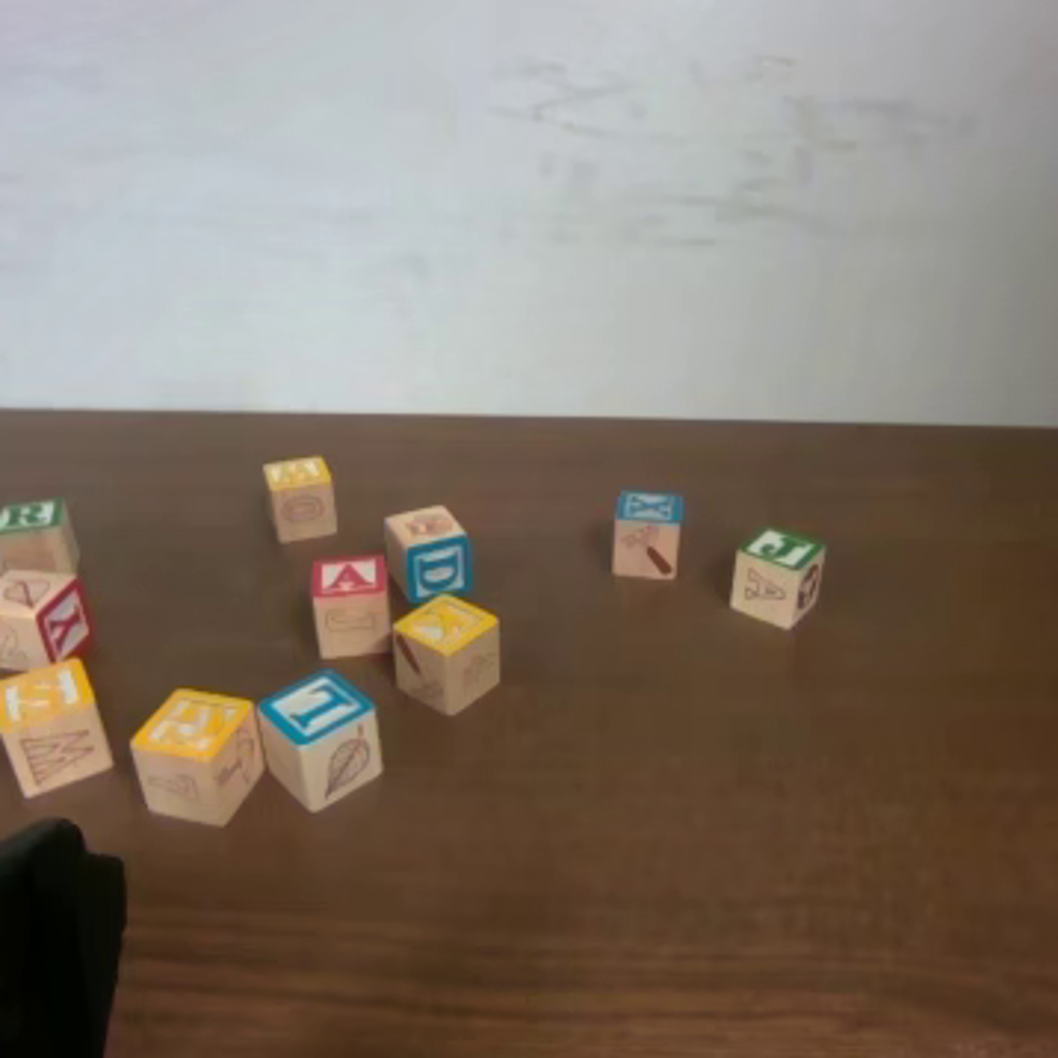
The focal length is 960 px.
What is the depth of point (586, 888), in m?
0.303
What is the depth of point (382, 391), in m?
0.633
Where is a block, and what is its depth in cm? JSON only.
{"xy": [196, 743], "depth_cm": 31.4}
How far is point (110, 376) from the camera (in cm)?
62.5
